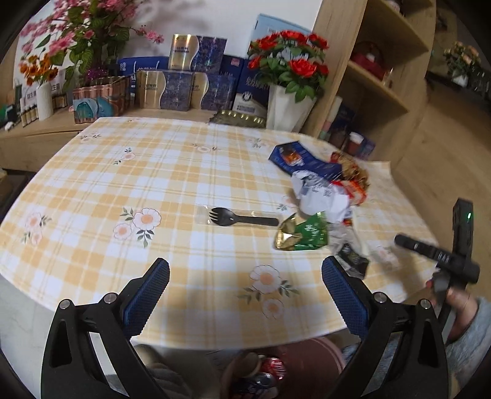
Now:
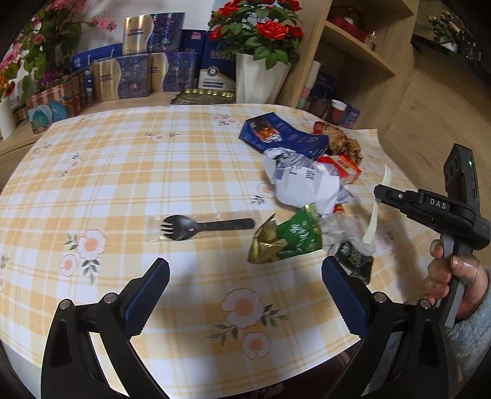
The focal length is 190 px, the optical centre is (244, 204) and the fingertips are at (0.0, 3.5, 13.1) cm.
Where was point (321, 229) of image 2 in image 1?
[329, 231]
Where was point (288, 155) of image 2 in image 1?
[312, 177]
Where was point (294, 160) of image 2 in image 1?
[316, 181]
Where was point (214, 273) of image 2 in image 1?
[247, 252]
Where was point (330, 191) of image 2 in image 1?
[340, 207]
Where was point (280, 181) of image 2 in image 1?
[305, 196]
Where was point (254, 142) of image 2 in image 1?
[281, 164]
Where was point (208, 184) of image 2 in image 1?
[244, 190]
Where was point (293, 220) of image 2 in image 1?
[308, 221]
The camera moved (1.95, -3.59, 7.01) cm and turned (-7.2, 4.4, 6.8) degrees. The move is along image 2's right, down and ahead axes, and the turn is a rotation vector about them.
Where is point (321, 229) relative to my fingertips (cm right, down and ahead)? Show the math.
Same point in image 1: (329, 231)
Lens distortion: small
Corrected for the turn = (329, 231) rotated by (7.2, -4.4, -6.8) degrees = (313, 198)
Shift in y = 198 - 229 = -31 px
Pixels from centre = 198 - 204 = -6 px
Depth = (focal length × move down - pixels from centre × move ahead) / shift = (190 × (-3.59) - (-6) × 7.01) / (-31) = (-682.1 - (-42.06)) / (-31) = -640.04 / (-31) = 20.6 cm
Right of the camera ≈ 9.0 cm
Down from the camera ≈ 2.9 cm
From the fingertips = (right, down, depth) - fingertips = (9.0, 2.9, 20.6) - (0.0, 3.5, 13.1) = (9.0, -0.6, 7.5) cm
Would closing now pinch that exact spot? no
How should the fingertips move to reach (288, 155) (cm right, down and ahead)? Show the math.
Same point in image 1: (312, 177)
Lens distortion: small
Corrected for the turn = (312, 177) rotated by (7.2, -4.4, -6.8) degrees = (293, 146)
Shift in y = 146 - 155 = -9 px, too small to triangulate
Estimated depth ≈ 21.6 cm
Right of the camera ≈ 5.2 cm
Down from the camera ≈ -5.8 cm
From the fingertips = (right, down, depth) - fingertips = (5.2, -5.8, 21.6) - (0.0, 3.5, 13.1) = (5.2, -9.3, 8.5) cm
Would closing now pinch that exact spot? no
